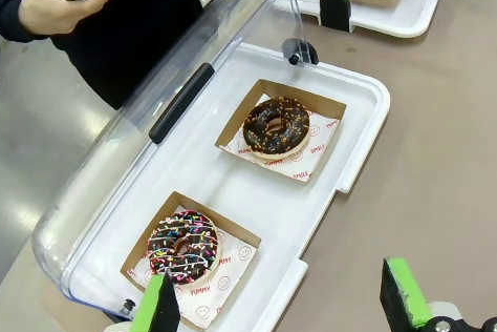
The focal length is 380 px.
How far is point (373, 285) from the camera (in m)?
0.42
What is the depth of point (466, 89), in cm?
52.0
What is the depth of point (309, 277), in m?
0.43
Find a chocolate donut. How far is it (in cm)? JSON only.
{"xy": [184, 240], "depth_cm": 44.5}
